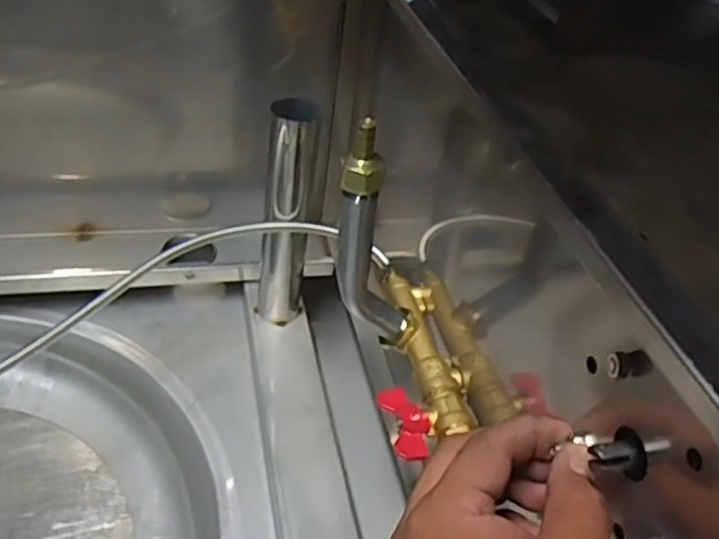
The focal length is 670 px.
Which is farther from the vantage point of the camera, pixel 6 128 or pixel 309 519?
pixel 6 128

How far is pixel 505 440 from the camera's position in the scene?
26.5 centimetres

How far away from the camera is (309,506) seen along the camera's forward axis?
0.454m

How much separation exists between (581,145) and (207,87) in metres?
1.836

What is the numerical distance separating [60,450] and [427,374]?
1.102ft

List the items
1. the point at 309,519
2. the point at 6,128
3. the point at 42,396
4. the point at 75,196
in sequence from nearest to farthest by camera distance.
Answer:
the point at 309,519, the point at 42,396, the point at 75,196, the point at 6,128

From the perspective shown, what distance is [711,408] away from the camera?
0.583 feet

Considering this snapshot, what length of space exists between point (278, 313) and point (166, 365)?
10.2 cm

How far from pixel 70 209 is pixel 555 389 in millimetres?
490

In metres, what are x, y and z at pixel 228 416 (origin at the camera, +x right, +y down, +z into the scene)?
(-0.103, 0.115, 0.531)

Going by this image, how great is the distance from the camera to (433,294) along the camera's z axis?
0.456 meters

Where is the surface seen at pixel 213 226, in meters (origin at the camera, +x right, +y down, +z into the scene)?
(-0.146, -0.044, 0.679)

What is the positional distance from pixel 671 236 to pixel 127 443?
2282mm

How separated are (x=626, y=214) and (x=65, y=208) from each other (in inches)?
80.72

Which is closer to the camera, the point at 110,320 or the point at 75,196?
the point at 110,320

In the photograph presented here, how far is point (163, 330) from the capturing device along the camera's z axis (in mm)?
593

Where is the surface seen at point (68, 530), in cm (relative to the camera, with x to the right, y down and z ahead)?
(-21.5, 19.3, 50.5)

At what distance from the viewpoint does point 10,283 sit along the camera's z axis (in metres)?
0.573

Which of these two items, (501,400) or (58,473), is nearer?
(501,400)

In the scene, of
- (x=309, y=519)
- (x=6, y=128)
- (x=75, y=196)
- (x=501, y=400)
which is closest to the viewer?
(x=501, y=400)

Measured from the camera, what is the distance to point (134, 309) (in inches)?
23.73

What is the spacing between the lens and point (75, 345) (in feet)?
1.898

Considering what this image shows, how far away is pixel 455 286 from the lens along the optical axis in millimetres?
679
